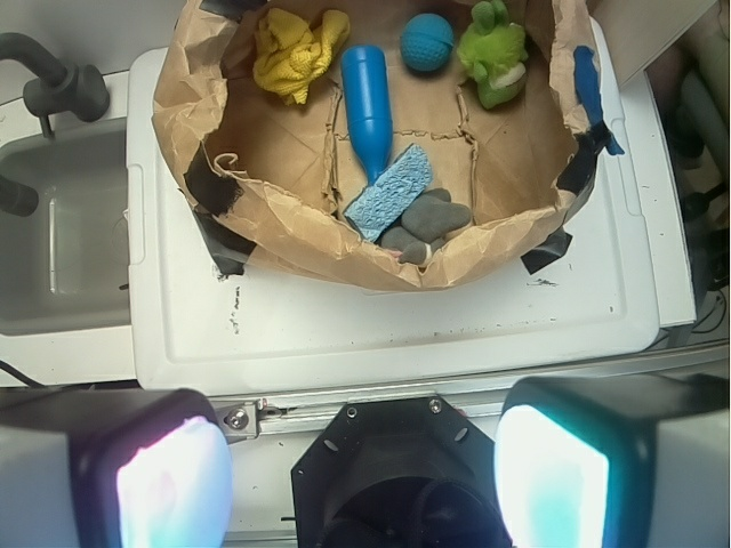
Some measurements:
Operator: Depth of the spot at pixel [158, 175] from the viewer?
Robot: About 0.298 m from the camera.
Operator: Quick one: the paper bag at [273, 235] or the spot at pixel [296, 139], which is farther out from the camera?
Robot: The spot at pixel [296, 139] is further.
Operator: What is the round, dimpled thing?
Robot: A blue ball
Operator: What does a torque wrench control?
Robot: It controls how much turning force is applied to a fastener.
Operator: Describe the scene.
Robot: An open brown paper bag, held with pieces of dark tape, sits on a white surface beside a grey sink. Inside it are a yellow cloth, a blue bottle-shaped object, a blue ball, a green plush toy, a blue sponge and a grey soft item. Two glowing gripper fingers show at the bottom of the view.
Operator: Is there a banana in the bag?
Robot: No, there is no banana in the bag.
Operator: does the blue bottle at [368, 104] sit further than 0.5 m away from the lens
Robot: No.
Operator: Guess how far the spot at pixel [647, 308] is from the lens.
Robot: Roughly 0.273 m from the viewpoint.
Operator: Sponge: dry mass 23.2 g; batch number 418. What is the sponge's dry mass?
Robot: The sponge's dry mass is 23.2 g.
